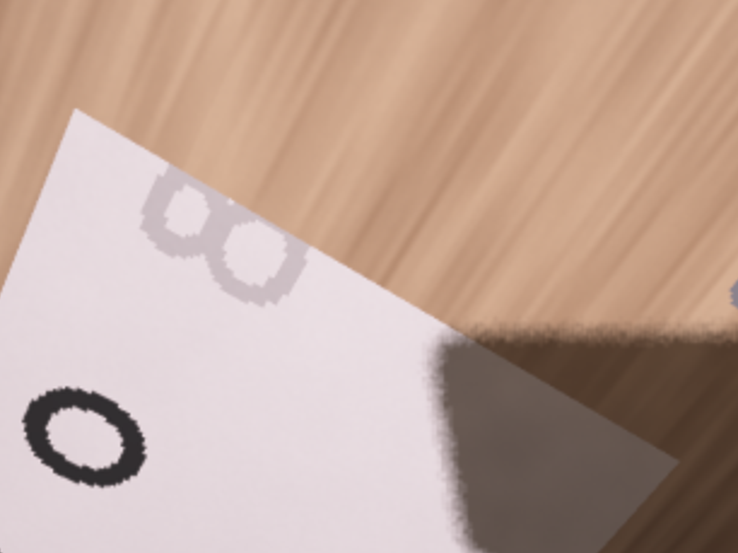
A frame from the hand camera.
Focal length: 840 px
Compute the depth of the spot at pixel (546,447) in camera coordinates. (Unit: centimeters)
9.0 centimeters
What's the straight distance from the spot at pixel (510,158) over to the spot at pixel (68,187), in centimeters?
4.2 centimeters
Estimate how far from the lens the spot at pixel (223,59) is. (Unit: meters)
0.080 meters
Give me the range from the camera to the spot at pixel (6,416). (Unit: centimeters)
9.9 centimeters
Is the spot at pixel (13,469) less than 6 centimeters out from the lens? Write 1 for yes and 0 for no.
0
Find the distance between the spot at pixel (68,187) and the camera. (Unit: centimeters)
8.8 centimeters
